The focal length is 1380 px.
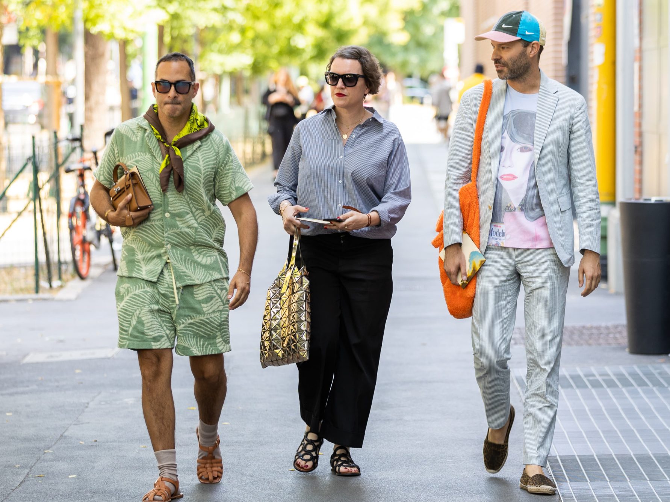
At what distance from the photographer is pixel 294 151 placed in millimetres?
5839

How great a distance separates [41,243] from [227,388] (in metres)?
7.71

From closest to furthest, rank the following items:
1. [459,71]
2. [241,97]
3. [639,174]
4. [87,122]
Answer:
1. [639,174]
2. [87,122]
3. [241,97]
4. [459,71]

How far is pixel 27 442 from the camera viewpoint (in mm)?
6650

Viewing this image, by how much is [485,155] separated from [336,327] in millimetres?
965

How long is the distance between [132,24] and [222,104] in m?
19.6

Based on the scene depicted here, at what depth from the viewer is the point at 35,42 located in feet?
68.8

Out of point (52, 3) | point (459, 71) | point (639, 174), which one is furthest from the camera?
point (459, 71)

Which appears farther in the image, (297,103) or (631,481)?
(297,103)

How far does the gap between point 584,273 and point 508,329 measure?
0.39 metres

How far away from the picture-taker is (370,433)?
6.71 metres

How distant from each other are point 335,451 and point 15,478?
1.38 metres

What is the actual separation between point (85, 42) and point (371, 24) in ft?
146

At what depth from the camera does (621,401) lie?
24.0 feet

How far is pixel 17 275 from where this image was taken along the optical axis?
1316 cm

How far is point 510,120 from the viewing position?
18.2ft

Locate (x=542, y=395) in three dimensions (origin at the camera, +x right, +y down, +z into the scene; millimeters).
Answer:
(838, 586, 5558)

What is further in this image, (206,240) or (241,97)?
(241,97)

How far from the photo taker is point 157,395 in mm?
5507

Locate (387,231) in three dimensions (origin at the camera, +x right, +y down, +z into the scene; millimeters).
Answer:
(219, -81, 5732)

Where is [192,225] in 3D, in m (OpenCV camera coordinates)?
(-0.57, -0.10, 5.49)

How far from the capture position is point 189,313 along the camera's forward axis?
5.49 meters

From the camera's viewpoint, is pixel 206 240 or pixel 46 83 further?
pixel 46 83
